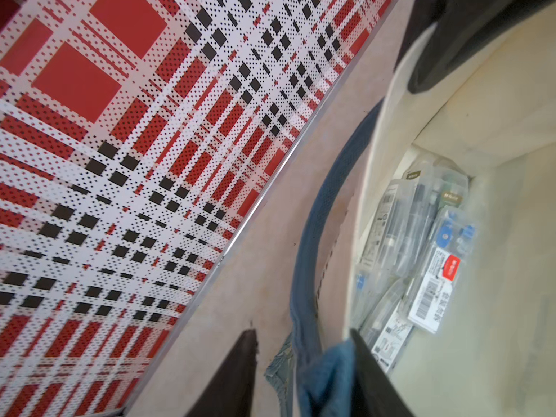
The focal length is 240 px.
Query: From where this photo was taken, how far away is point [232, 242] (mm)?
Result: 569 millimetres
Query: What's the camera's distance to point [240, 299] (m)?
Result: 0.481 metres
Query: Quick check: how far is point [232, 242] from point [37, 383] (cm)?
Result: 39.9 centimetres
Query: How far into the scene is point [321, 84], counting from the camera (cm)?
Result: 60.6 centimetres
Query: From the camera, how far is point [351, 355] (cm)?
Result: 6.7 centimetres
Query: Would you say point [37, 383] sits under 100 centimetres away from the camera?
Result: yes
